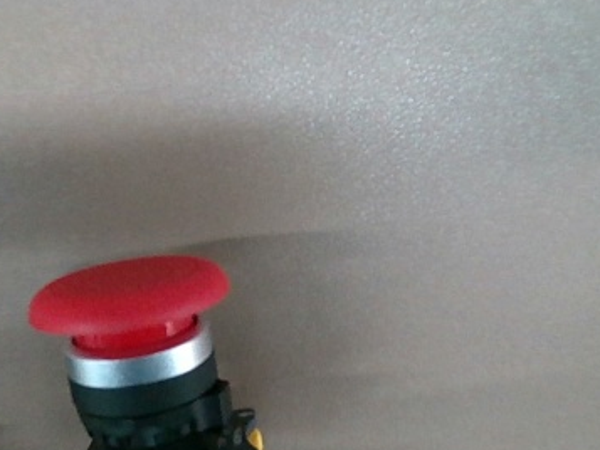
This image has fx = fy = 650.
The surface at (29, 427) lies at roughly 6 inches from the camera.
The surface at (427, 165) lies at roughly 6 inches from the camera.
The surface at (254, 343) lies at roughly 7 inches from the camera.
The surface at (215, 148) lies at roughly 6 inches from the camera.
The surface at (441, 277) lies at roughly 7 inches from the camera.
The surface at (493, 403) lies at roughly 7 inches from the camera.
